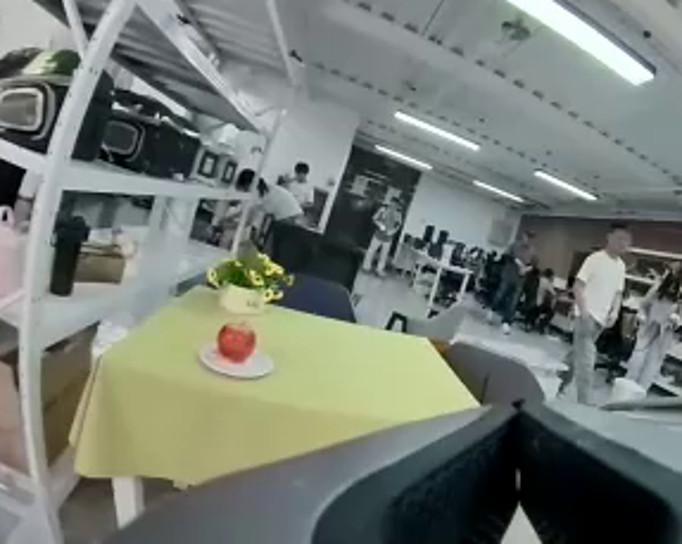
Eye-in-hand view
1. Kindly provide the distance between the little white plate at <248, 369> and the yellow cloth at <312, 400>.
0.5 ft
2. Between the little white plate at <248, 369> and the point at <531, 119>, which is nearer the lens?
the little white plate at <248, 369>
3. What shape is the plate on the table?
Round
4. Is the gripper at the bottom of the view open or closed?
The gripper looks closed, with its two dark fingers meeting at their tips.
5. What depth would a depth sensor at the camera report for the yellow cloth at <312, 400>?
2.5 ft
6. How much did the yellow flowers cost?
Can't tell from the photo
